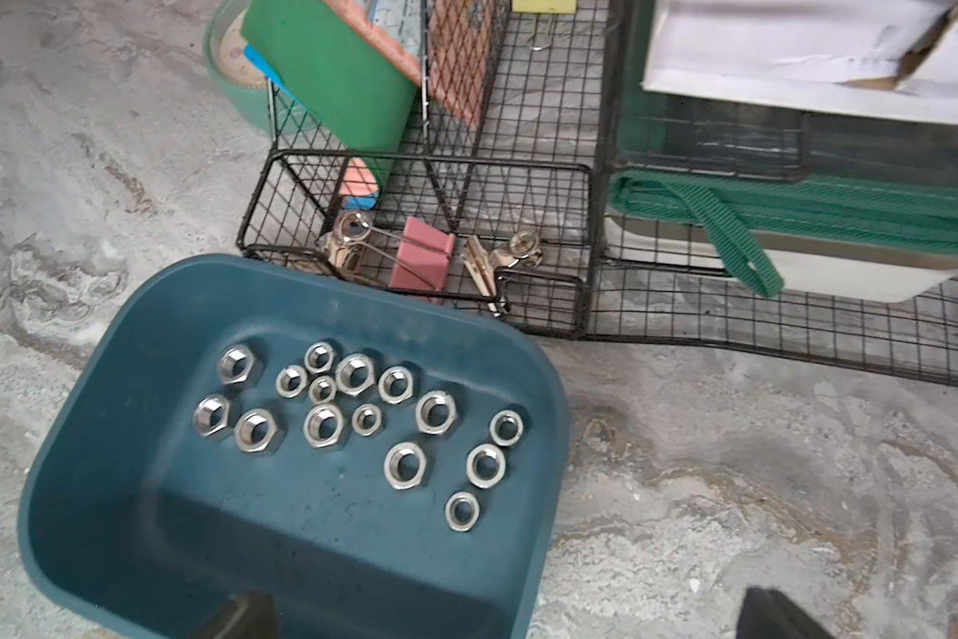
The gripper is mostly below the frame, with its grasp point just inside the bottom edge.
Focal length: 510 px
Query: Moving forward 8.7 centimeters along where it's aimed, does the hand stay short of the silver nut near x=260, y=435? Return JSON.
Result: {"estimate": true}
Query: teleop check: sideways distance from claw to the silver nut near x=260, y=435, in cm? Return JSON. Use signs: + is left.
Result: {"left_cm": 15.4}
